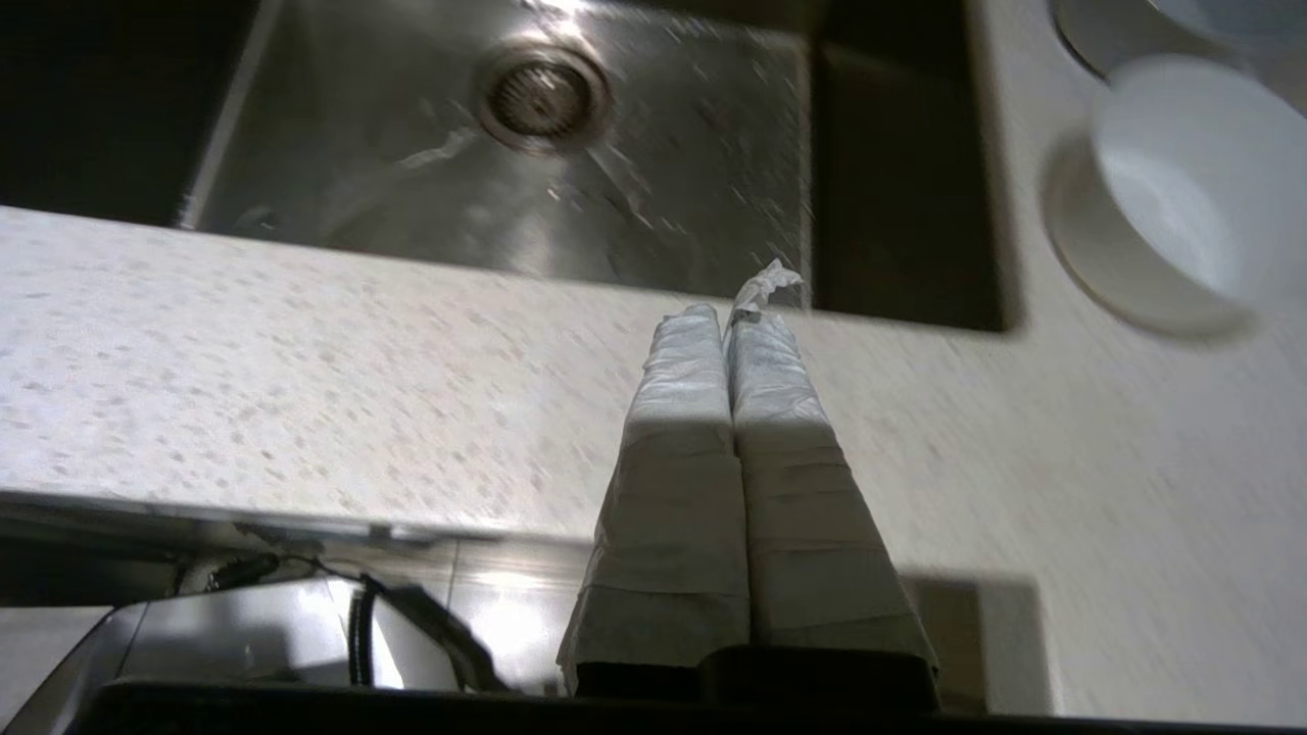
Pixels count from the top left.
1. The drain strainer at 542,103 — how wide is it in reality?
roughly 10.8 centimetres
